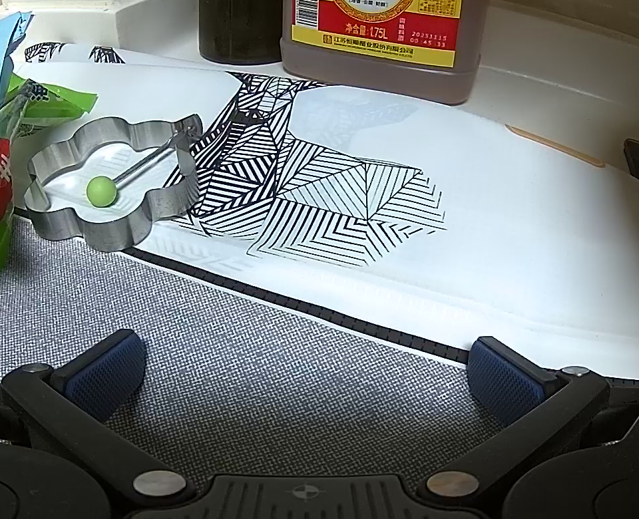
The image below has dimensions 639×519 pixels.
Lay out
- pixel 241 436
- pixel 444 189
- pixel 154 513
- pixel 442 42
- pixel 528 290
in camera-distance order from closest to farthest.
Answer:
pixel 154 513 → pixel 241 436 → pixel 528 290 → pixel 444 189 → pixel 442 42

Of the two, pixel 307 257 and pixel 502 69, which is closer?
pixel 307 257

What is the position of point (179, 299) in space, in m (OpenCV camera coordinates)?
(-0.047, 0.014, 0.163)

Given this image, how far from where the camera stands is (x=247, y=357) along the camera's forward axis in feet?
0.483

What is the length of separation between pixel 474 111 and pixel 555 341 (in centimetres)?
20.7

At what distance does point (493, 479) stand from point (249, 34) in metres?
0.345

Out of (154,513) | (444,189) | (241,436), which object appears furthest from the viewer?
(444,189)

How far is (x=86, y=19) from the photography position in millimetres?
319

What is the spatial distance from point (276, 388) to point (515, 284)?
3.44 inches

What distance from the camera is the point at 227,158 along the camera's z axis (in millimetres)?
224

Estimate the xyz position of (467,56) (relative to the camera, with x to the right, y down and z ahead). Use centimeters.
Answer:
(9.5, -12.8, 29.0)

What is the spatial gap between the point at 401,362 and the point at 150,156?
152 millimetres

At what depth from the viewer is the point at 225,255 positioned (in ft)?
0.590

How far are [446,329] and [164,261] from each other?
0.336 ft

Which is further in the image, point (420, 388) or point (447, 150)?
point (447, 150)

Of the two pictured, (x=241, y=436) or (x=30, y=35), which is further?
(x=30, y=35)

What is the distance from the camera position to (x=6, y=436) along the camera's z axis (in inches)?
3.13

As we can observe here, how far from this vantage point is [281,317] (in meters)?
0.160

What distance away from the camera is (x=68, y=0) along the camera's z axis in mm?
321

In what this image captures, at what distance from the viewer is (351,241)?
18.3cm

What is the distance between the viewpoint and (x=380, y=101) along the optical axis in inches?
9.67

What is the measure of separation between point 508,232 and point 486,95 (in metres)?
0.184

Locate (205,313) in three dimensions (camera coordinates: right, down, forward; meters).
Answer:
(-0.037, 0.018, 0.159)
